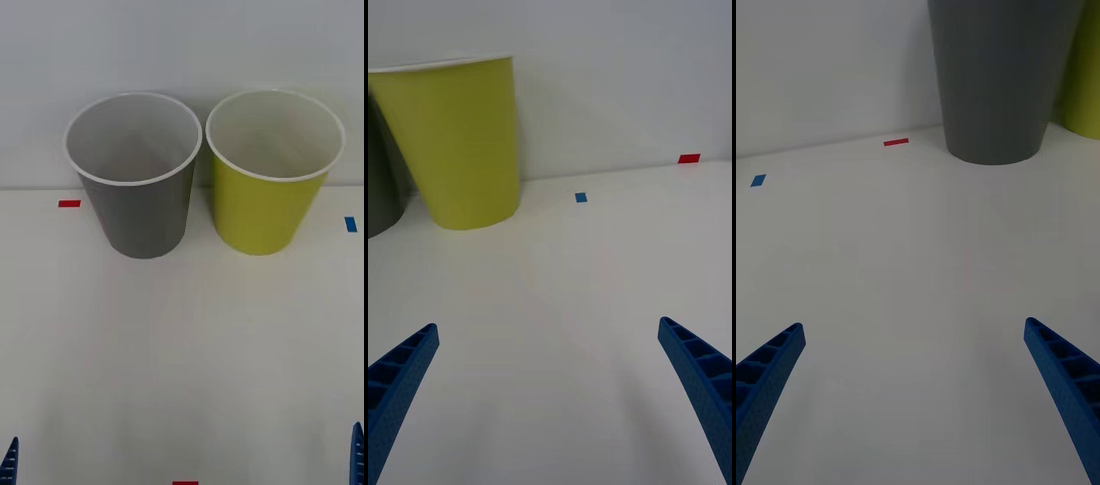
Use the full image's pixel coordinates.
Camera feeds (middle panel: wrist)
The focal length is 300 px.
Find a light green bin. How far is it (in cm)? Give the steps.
Location: (455, 140)
Edge pixels: (439, 63), (456, 230)
Span in the image = sqrt((456 - 439)**2 + (230 - 63)**2) = 168 px
True span ~ 23.3 cm
Depth = focal length * true span / span in the image = 300 * 23.3 / 168 = 41.6 cm
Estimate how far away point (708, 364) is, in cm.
11.0
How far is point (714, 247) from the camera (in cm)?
38.4
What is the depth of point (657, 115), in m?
0.57
